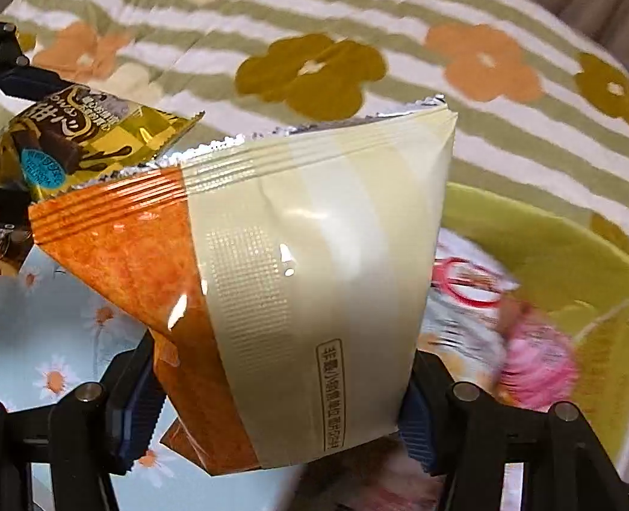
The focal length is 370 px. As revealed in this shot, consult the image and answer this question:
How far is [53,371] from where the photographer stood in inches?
12.36

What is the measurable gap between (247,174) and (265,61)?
70.8 cm

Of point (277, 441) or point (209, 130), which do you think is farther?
point (209, 130)

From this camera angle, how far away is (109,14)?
69.0cm

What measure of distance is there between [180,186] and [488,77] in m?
0.801

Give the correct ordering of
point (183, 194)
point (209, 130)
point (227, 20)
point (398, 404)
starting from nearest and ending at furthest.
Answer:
point (183, 194), point (398, 404), point (209, 130), point (227, 20)

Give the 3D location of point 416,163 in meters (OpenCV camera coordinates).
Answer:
(0.022, -0.019, 0.073)

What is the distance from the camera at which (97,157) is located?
122mm

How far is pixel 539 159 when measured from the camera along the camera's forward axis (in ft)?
1.983

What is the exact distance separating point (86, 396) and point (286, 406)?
0.160 feet

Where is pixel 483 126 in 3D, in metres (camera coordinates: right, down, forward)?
(0.331, -0.237, 0.626)

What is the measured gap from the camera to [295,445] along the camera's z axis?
9.6cm

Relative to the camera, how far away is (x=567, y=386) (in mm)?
231

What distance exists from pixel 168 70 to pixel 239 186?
29.80 inches

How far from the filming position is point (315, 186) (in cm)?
6.9

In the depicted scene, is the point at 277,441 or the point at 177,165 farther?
the point at 277,441

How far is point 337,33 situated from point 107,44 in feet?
1.805

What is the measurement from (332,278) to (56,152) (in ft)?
0.395

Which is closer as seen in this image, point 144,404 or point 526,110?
point 144,404

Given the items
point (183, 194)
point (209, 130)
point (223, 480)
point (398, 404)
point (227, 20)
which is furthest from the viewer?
point (227, 20)

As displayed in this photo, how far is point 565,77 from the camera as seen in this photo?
0.670 meters

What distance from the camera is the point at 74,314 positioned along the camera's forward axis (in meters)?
0.335

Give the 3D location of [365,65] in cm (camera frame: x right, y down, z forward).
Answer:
(11.0, -37.2, 66.2)
